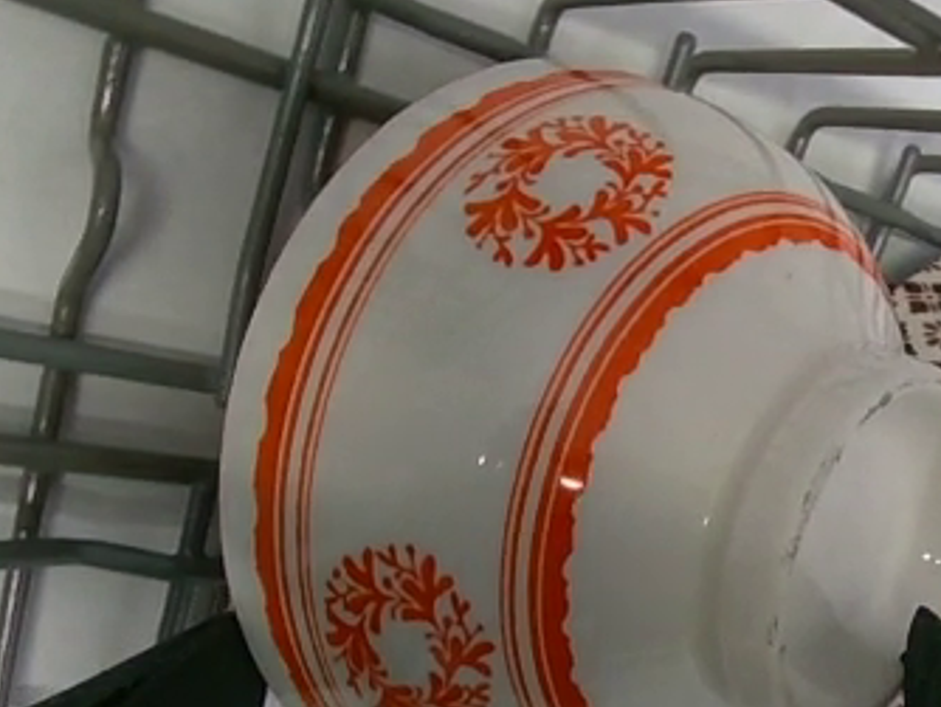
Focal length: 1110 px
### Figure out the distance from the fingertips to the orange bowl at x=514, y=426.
approx 4.2cm

